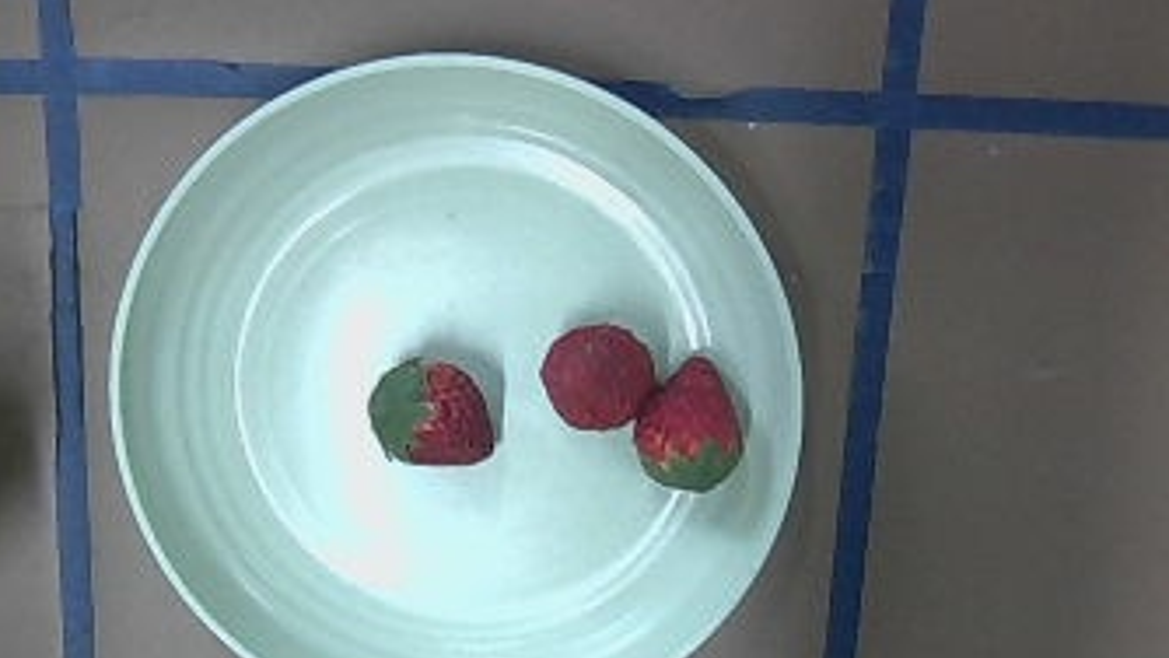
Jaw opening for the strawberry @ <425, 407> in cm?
around 3.3 cm
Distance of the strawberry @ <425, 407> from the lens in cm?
around 45.2 cm
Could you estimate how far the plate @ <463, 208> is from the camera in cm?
around 46.3 cm
